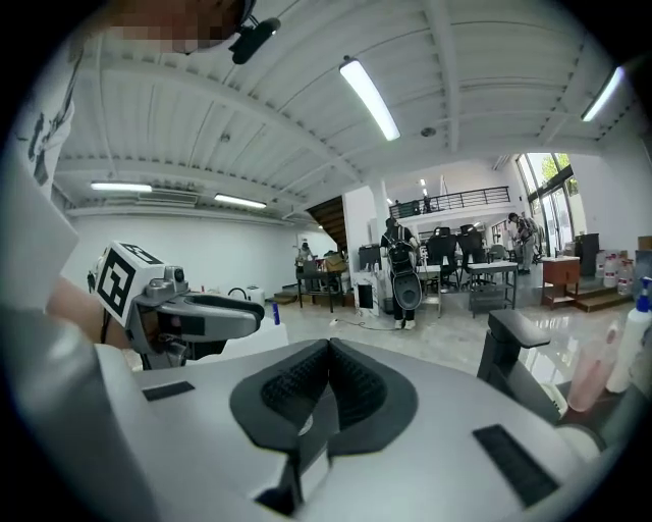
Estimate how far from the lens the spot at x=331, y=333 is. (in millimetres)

2428 millimetres.

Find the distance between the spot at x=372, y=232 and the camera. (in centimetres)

465.2 centimetres.

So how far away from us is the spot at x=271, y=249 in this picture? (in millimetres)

5533 millimetres.

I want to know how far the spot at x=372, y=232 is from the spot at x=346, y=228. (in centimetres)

118.6 centimetres.

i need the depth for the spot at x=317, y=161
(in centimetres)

287.5 centimetres.

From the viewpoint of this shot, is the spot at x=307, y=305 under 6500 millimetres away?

Yes.

